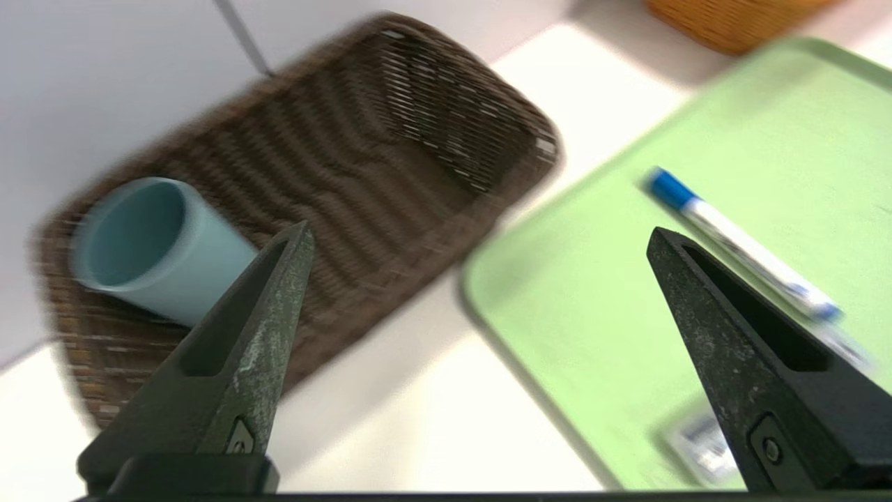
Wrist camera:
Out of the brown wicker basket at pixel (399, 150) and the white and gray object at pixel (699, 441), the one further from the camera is the brown wicker basket.
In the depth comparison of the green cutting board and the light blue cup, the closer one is the light blue cup.
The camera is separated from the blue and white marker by 10.9 inches.
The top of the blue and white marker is 0.7 inches above the tabletop.
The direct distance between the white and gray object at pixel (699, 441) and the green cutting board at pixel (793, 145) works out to 9.9 inches.
